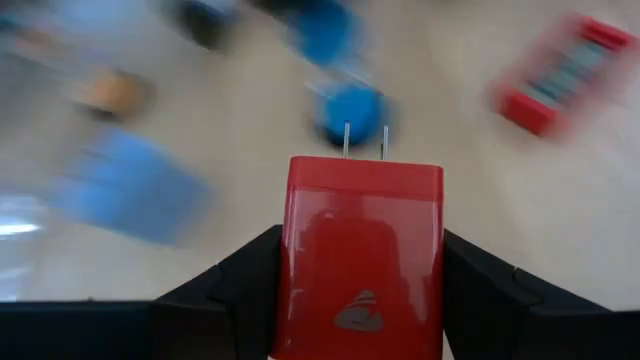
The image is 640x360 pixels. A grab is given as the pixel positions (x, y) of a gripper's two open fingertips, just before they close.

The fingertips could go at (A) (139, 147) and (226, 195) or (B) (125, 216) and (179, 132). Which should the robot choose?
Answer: A

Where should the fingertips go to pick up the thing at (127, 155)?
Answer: [[107, 250], [195, 155]]

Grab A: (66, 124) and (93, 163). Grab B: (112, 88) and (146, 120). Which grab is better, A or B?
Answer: B

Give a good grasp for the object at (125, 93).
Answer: [[122, 128], [148, 79]]

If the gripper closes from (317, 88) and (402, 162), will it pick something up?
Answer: Yes

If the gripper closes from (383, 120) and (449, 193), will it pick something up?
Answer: No

